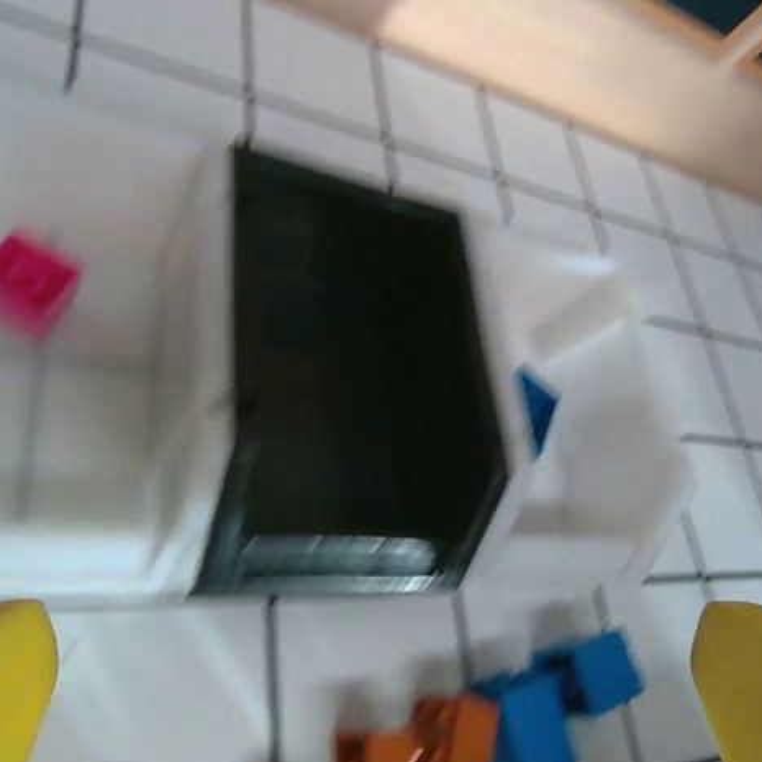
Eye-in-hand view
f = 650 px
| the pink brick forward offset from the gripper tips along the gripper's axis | 0.18 m |
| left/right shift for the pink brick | left: 0.14 m |
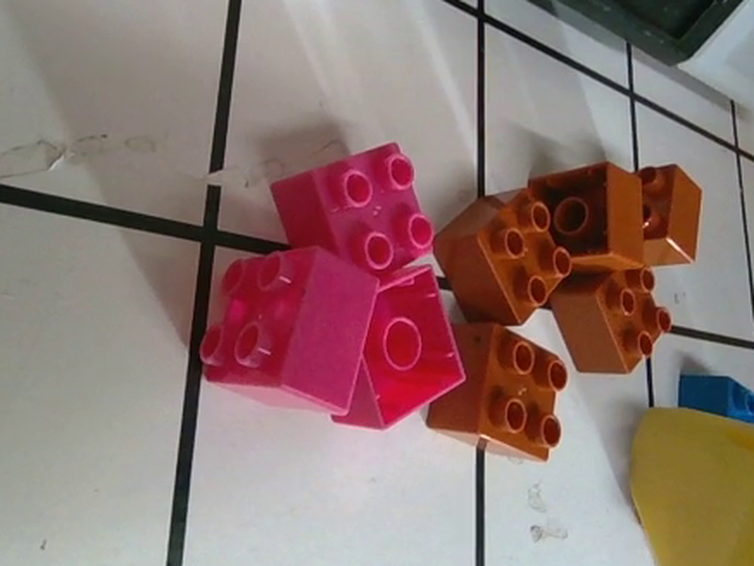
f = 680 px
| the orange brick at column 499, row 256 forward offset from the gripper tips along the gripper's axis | 0.10 m |
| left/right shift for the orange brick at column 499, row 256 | right: 0.06 m |
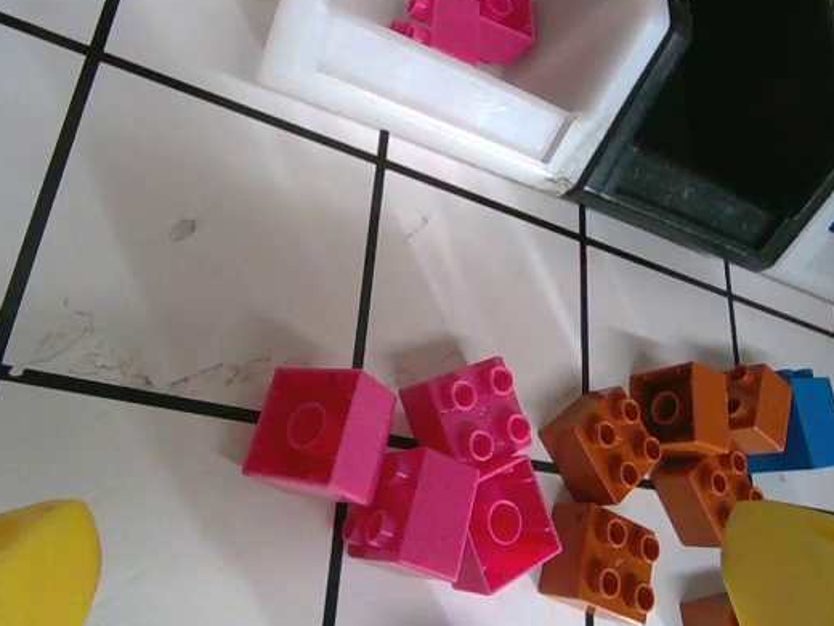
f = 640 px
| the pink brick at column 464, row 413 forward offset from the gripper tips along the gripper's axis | 0.09 m |
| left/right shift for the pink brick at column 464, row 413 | right: 0.02 m |
